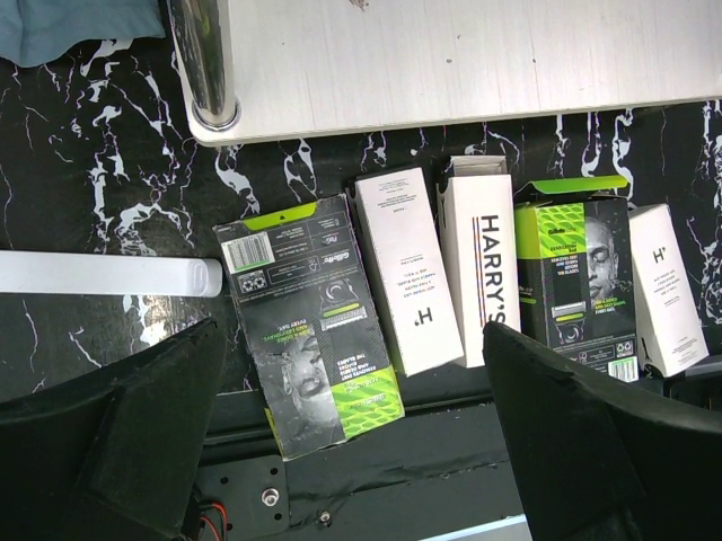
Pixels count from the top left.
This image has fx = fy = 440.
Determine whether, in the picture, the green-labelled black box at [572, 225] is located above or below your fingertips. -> In the picture, the green-labelled black box at [572, 225] is above the fingertips.
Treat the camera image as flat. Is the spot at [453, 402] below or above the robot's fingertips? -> In the camera image, the spot at [453, 402] is below the robot's fingertips.
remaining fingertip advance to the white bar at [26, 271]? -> The white bar at [26, 271] is 11.6cm ahead.
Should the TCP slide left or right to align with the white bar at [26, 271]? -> Should be left.
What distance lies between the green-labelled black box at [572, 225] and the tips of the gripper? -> The fingertips are 29.7cm from the green-labelled black box at [572, 225].
